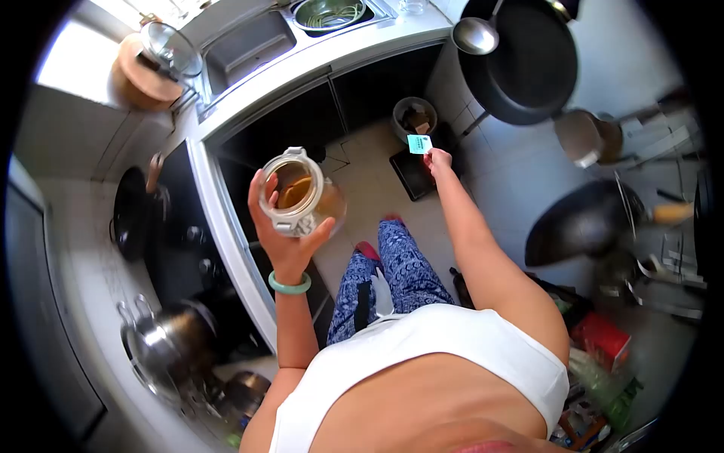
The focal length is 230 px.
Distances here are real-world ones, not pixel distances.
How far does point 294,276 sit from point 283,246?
56mm

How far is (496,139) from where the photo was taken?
0.764 meters

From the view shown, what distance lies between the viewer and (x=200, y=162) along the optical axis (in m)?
0.610

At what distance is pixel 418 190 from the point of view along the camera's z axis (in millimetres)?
1398

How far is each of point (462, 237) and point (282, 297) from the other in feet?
1.124

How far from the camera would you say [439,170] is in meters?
0.550

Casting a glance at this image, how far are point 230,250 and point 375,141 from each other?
1105mm

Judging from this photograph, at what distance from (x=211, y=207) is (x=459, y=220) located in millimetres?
676

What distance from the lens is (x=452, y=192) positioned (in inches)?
19.42

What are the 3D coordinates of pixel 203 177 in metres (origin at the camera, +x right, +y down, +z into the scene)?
(-0.494, -0.148, 0.608)

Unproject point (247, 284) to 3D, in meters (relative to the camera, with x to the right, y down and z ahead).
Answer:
(-0.339, 0.184, 0.636)

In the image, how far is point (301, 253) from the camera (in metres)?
0.303

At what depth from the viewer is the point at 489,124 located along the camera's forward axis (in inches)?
30.52

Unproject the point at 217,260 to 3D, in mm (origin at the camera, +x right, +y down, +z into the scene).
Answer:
(-425, 109, 601)

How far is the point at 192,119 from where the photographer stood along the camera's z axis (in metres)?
0.619

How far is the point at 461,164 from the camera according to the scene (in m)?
1.089
